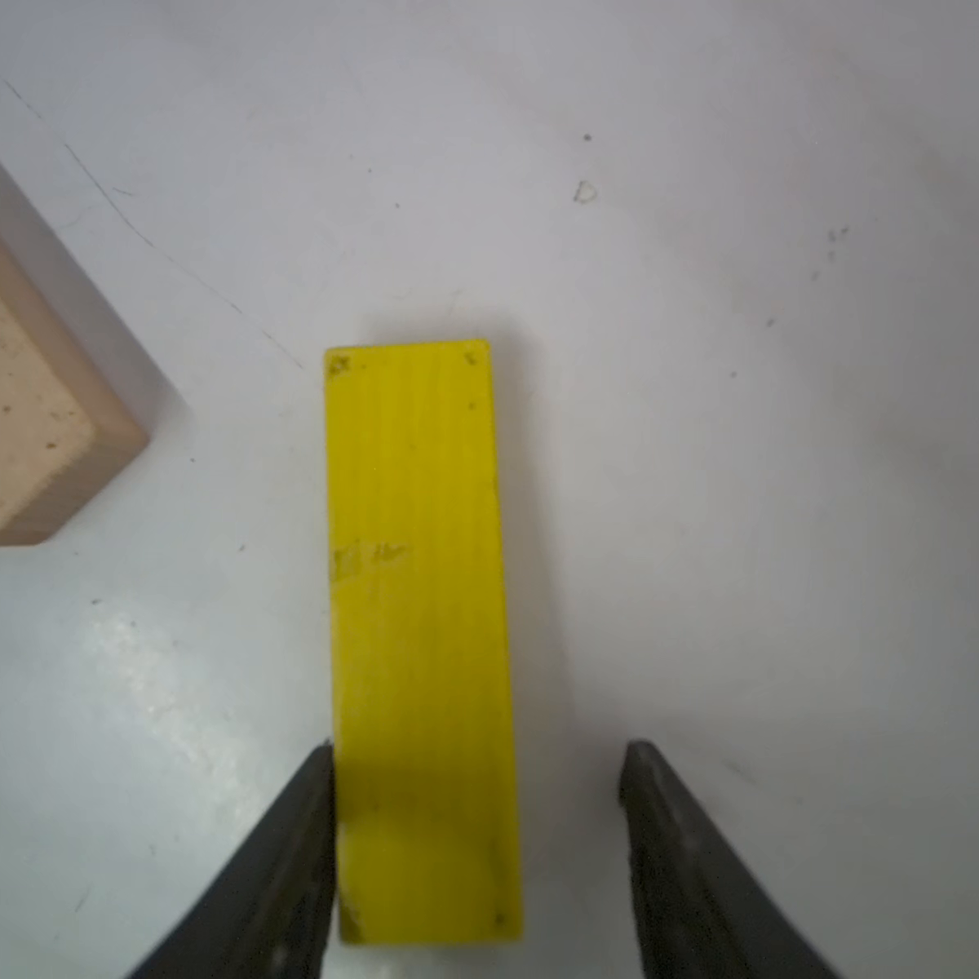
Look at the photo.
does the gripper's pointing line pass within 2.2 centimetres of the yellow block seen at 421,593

No.

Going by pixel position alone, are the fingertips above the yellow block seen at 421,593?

No.

